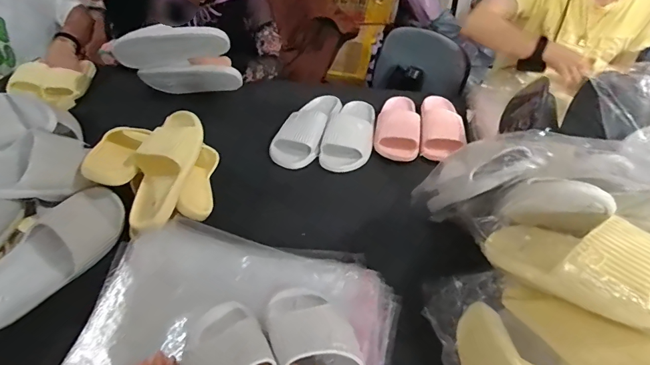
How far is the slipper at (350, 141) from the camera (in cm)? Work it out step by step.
Edge pixels: (347, 103), (346, 172)
Physical size parallel to the image plane ≈ 16.5 cm
Size in pixels = √((347 − 346)² + (172 − 103)²) = 69 px
Focal length ≈ 390 px
Distance from the camera = focal length × physical size / size in pixels = 390 × 16.5 / 69 = 93.3 cm
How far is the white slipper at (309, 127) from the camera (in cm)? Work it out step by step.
Edge pixels: (324, 95), (287, 169)
Physical size parallel to the image plane ≈ 20.1 cm
Size in pixels = √((324 − 287)² + (169 − 95)²) = 83 px
Distance from the camera = focal length × physical size / size in pixels = 390 × 20.1 / 83 = 94.4 cm
